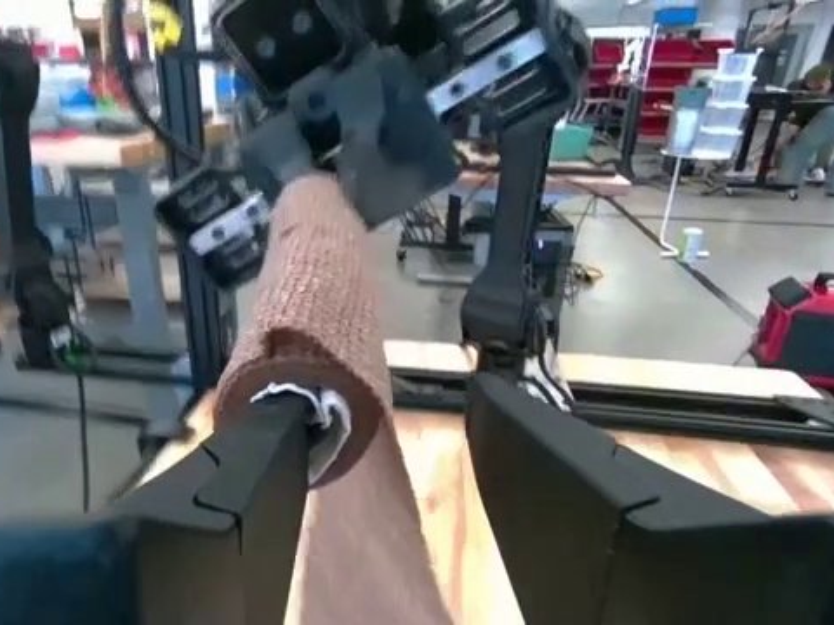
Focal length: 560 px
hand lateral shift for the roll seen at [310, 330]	15 millimetres left
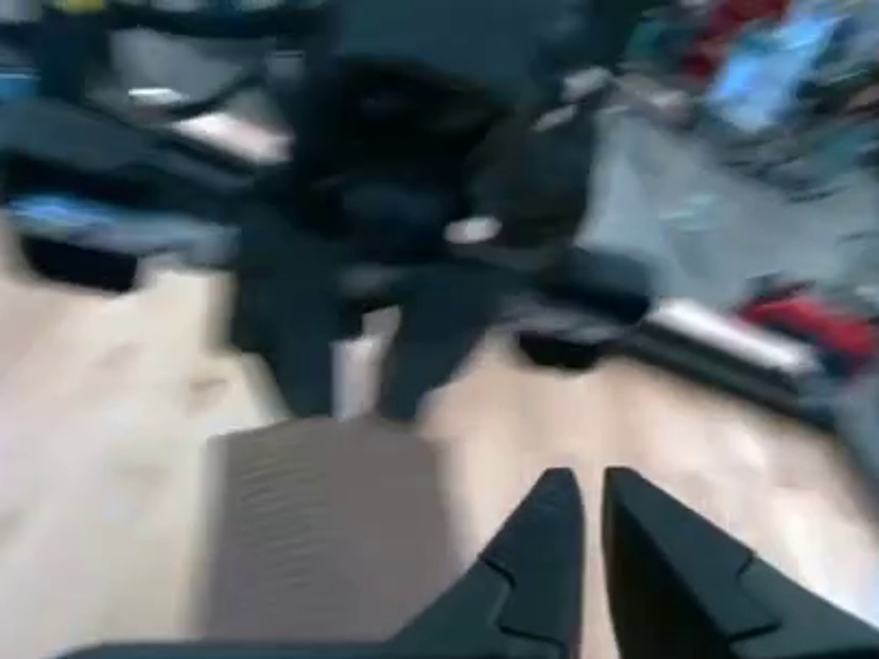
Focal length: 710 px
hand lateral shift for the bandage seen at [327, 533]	54 millimetres left
